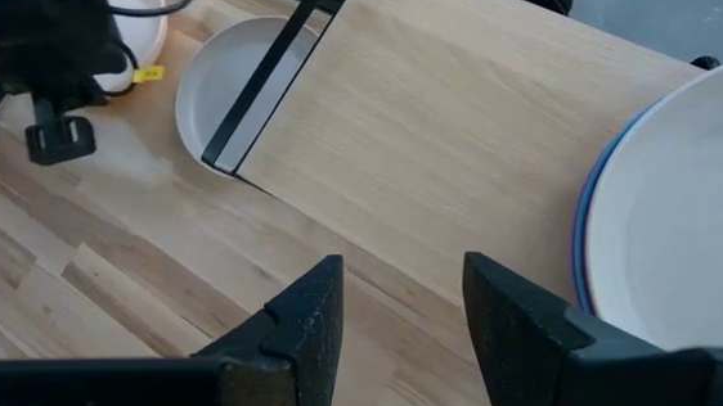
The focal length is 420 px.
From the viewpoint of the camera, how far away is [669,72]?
0.810ft

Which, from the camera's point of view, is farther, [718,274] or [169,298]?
[169,298]

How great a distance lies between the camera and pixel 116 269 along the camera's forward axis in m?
0.458

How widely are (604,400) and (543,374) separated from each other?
0.046ft

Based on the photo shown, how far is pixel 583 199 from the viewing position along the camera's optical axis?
0.215m

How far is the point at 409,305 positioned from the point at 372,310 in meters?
0.036

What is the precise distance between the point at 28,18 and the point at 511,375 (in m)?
0.362

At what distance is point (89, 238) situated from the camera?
0.472 m

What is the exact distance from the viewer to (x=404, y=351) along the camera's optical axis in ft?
1.271

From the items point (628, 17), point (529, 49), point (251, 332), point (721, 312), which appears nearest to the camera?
point (251, 332)

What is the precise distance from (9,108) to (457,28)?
1.874 ft

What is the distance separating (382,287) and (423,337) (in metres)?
0.060

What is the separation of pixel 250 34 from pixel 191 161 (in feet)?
0.523

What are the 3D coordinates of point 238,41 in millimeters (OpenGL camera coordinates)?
(-141, 186, -477)

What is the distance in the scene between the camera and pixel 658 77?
0.812 ft

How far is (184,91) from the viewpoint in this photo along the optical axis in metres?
0.471

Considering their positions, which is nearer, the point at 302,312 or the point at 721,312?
the point at 302,312

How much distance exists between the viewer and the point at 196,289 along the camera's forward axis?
437 millimetres

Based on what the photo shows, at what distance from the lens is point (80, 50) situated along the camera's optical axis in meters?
0.325

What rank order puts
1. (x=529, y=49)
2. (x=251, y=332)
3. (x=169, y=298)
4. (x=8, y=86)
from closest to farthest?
(x=251, y=332) → (x=529, y=49) → (x=8, y=86) → (x=169, y=298)

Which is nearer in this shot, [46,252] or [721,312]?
[721,312]

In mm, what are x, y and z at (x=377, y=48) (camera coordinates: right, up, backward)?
(11, 107, -288)

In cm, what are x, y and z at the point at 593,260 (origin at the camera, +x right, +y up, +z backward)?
(11.5, -2.8, -20.5)
